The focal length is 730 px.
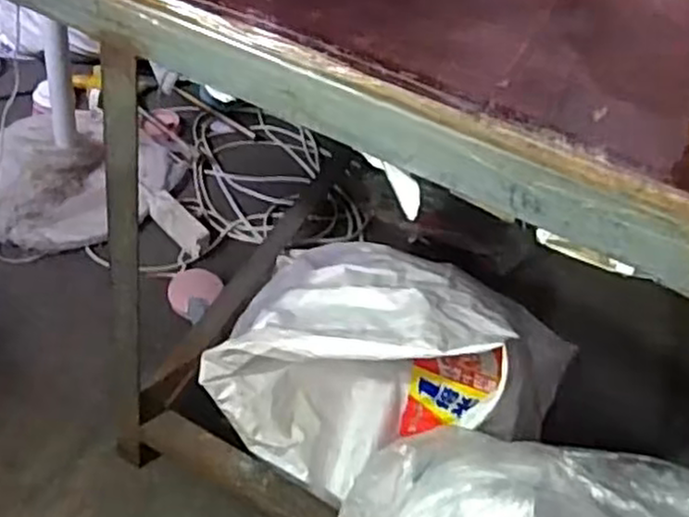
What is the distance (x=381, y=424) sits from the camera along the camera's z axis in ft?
3.561

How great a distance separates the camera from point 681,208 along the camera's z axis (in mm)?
453

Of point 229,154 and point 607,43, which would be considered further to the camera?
point 229,154

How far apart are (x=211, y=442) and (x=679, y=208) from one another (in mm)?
670

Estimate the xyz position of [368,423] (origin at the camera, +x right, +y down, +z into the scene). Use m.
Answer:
(0.026, 0.222, 1.088)

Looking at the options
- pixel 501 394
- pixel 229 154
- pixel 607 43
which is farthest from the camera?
pixel 229 154

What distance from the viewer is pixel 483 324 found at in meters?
0.890

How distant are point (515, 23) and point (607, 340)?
873 mm

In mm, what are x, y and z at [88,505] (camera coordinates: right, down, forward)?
(-340, 315, 989)

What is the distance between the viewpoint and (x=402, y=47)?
1.672ft

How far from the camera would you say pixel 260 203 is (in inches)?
55.19

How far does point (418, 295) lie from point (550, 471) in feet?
0.899

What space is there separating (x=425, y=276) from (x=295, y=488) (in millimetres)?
306

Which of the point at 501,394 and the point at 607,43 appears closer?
the point at 607,43

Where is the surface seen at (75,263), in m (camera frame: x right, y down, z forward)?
(-0.462, 0.006, 1.222)

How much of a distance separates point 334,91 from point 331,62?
22 millimetres

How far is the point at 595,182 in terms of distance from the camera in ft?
1.517

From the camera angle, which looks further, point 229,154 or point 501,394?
point 229,154

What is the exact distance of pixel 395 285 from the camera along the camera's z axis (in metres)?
0.930

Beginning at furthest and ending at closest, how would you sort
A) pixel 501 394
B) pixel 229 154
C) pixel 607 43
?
pixel 229 154 → pixel 501 394 → pixel 607 43

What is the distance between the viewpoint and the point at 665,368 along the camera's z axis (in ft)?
4.235

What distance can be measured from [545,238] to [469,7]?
0.199m

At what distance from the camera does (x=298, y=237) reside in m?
1.327
